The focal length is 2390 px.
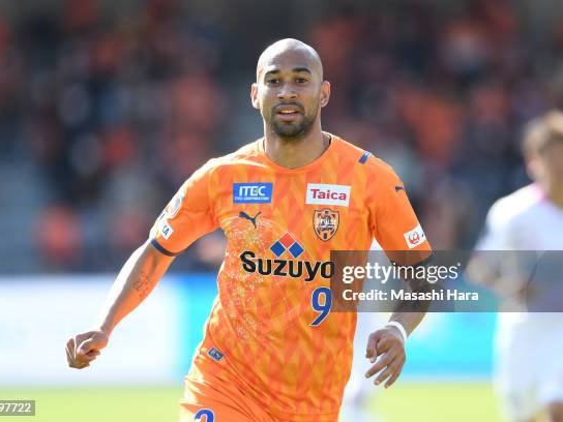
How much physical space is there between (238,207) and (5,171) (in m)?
27.8

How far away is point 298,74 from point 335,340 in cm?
133

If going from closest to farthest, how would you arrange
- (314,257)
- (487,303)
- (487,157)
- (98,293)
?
(314,257), (487,303), (98,293), (487,157)

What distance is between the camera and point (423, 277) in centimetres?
1177

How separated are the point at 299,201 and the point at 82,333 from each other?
51.3 inches

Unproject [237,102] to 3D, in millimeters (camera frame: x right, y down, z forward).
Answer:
(-765, -1881, 41498)

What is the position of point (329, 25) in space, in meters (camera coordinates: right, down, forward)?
(0.82, -3.16, 40.60)

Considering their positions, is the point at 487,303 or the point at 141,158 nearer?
the point at 487,303

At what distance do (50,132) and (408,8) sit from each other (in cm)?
717

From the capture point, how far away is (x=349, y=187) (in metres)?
11.7

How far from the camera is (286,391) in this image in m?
11.6

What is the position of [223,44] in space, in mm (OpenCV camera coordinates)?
(-1034, -2936, 42184)

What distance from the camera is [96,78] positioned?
37.7 m

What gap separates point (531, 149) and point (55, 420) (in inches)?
272

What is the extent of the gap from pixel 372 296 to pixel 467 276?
2.08 meters

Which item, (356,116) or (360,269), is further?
(356,116)

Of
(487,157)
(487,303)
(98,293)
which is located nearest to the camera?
(487,303)

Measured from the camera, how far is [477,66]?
39.0 metres

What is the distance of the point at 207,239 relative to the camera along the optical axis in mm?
33934

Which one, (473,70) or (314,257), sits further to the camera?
(473,70)

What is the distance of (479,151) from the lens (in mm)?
37105

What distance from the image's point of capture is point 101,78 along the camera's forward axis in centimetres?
3758

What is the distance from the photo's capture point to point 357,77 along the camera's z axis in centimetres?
3888
